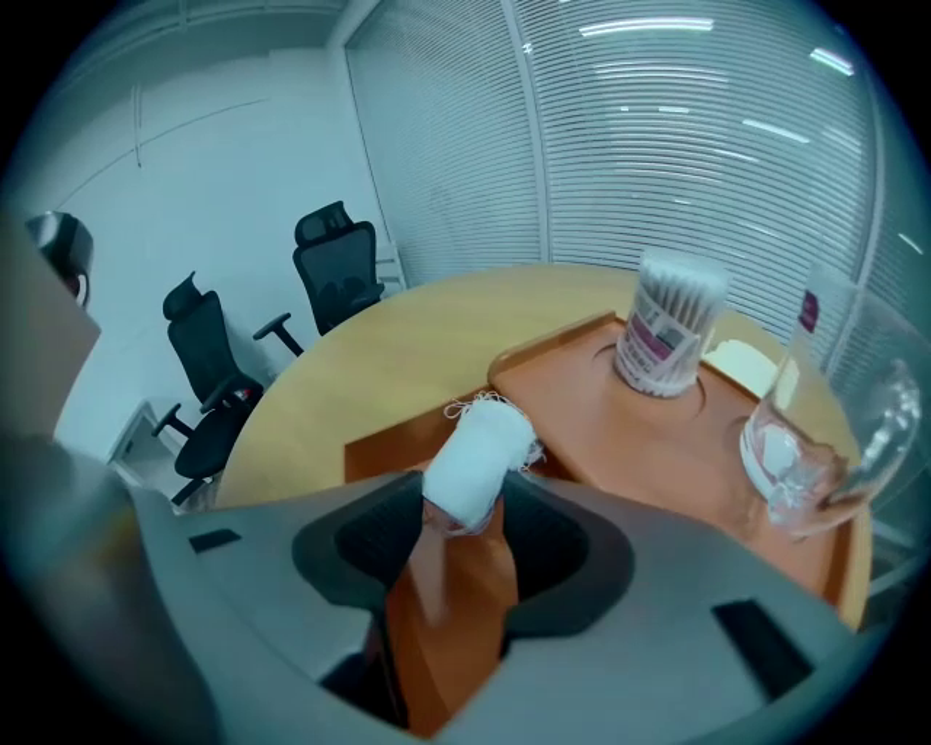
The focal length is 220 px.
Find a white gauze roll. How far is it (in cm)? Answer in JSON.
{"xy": [492, 441], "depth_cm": 10.2}
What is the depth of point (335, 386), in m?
0.294
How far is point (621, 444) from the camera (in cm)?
9.7
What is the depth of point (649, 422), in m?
0.102
